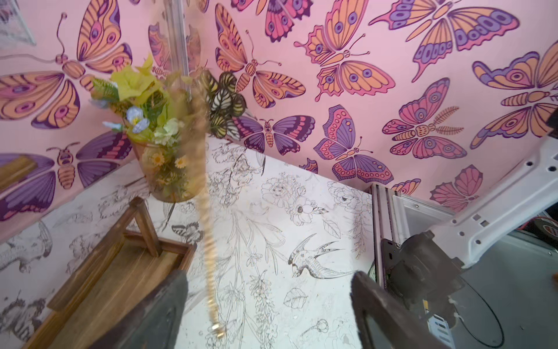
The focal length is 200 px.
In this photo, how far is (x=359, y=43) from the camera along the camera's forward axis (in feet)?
1.561

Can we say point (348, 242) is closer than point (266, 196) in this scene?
Yes

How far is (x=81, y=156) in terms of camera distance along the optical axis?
0.485 meters

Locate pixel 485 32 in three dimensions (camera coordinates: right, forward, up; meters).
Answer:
(0.432, 0.391, 0.259)

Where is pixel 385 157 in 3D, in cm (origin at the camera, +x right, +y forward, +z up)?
(35.3, 59.8, 3.7)

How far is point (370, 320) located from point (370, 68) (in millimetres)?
550

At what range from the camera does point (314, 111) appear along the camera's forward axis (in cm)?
60.2

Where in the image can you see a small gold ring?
[218,329]

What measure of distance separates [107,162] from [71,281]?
42.8cm

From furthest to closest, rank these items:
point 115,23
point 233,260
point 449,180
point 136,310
point 449,180
point 115,23
point 233,260
point 136,310

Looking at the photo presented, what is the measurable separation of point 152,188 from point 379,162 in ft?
2.128

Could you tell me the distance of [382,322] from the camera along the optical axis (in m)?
0.076

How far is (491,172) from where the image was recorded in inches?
20.20

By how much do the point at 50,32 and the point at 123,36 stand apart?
14.9 centimetres

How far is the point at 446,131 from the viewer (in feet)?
1.647

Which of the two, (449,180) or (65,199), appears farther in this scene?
(449,180)

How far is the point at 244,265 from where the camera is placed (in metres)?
0.409

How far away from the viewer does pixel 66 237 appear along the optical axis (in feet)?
1.305
